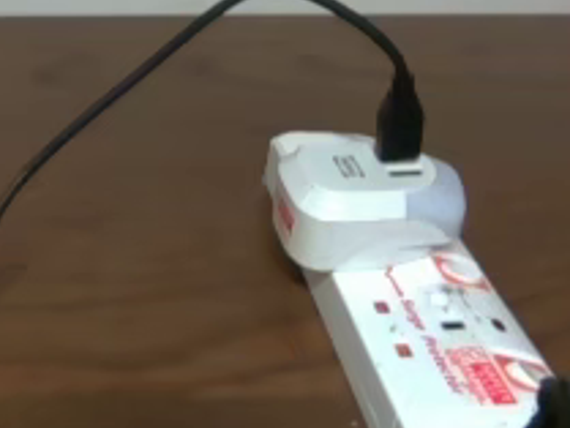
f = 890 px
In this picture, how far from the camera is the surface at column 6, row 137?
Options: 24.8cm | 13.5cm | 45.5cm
45.5cm

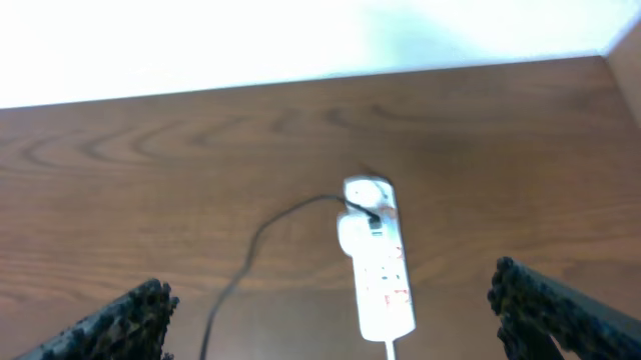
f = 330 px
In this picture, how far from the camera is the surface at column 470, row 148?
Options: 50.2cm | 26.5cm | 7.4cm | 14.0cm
50.2cm

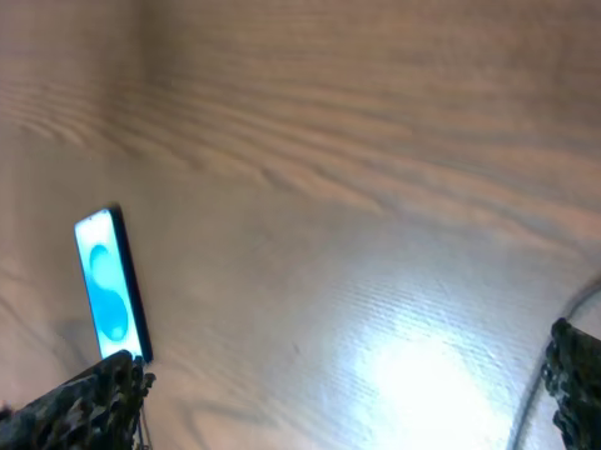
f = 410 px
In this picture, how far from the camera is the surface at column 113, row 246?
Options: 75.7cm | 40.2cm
40.2cm

